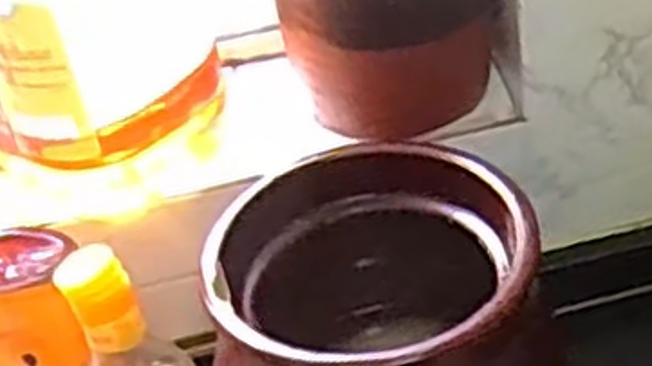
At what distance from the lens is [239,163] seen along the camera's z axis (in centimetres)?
81.0

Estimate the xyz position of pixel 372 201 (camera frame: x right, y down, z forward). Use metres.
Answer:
(0.029, 0.011, 0.696)

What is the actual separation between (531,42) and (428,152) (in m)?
0.12

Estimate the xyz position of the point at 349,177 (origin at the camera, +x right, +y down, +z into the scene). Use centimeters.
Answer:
(1.5, -0.3, 69.6)

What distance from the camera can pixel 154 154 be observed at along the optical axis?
80.7 cm

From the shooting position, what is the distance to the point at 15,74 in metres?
0.70

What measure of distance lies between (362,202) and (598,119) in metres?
0.22

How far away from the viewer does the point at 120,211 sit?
0.78 metres

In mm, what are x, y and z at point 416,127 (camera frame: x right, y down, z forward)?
(63, -39, 787)

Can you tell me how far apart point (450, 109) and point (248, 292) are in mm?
218

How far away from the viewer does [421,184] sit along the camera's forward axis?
695mm

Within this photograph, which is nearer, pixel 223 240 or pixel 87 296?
pixel 87 296

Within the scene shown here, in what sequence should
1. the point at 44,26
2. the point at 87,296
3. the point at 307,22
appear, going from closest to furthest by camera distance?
the point at 87,296 → the point at 44,26 → the point at 307,22

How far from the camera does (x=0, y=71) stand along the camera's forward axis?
70.8cm

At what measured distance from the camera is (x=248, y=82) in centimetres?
86.6

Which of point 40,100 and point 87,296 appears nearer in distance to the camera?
point 87,296

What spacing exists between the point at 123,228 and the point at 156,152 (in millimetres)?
63

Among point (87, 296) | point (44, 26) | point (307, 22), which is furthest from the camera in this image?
point (307, 22)

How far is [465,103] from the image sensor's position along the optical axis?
0.79m

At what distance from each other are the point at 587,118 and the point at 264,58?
26.1 cm

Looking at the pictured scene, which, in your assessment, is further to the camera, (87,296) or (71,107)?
(71,107)

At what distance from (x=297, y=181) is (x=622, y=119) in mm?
272

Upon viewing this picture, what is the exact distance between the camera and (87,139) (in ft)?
2.33
